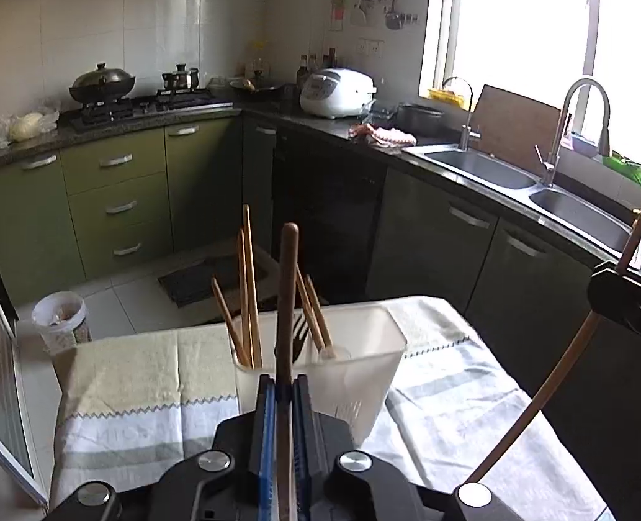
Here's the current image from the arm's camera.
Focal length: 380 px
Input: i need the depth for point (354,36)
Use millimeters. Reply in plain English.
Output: Relative to the camera, point (354,36) sits at a depth of 1744 millimeters.
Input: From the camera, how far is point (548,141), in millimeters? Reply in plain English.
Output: Point (548,141) lies at roughly 1186 millimeters from the camera.
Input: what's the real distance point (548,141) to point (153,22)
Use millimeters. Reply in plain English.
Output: The actual distance between point (548,141) and point (153,22) is close to 1991 millimeters.
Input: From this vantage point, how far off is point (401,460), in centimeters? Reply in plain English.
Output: Measured from the camera, point (401,460) is 37.4 centimeters away.
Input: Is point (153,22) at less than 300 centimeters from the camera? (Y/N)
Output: Y
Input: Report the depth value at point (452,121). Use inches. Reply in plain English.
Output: The camera is separated from point (452,121) by 59.6 inches.
